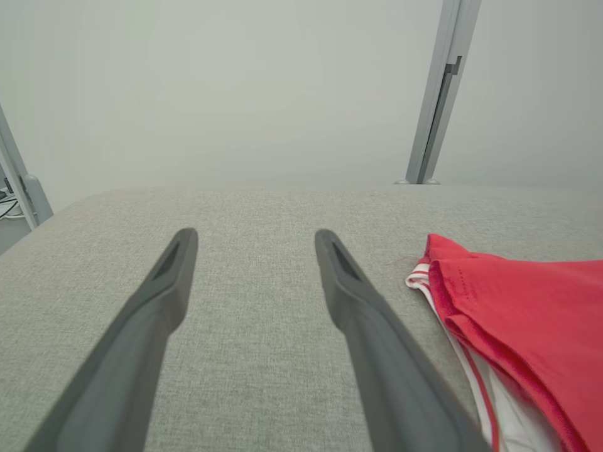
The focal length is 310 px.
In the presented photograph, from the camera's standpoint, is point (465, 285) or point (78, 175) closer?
point (465, 285)

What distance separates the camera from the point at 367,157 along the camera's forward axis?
2.407 feet

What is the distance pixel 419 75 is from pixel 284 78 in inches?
10.75

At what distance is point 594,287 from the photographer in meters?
0.22

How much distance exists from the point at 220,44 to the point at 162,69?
0.14 m

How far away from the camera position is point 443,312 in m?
0.23

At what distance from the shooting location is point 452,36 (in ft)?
1.98

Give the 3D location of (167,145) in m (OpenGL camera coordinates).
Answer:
(-0.325, 0.197, -0.716)

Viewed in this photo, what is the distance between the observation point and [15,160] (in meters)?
0.76

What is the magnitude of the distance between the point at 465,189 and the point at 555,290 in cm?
22.2

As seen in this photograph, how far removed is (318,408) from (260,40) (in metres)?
0.64

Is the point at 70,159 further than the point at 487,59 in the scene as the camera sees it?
Yes

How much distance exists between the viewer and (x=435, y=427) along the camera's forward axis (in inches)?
2.14

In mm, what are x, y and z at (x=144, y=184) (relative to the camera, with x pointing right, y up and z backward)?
(-415, 110, -778)

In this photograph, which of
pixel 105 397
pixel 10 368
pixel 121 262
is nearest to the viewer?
pixel 105 397

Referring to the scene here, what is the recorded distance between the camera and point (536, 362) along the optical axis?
17.1 cm

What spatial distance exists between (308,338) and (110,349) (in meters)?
0.17

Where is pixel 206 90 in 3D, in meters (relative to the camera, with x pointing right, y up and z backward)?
(-0.205, 0.297, -0.647)

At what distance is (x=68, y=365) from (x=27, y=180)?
2.909 ft

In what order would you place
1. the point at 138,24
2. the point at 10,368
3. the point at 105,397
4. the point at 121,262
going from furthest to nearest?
the point at 138,24 > the point at 121,262 > the point at 10,368 > the point at 105,397

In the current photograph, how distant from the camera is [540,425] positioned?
16.0 centimetres

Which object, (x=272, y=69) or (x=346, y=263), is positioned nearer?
(x=346, y=263)
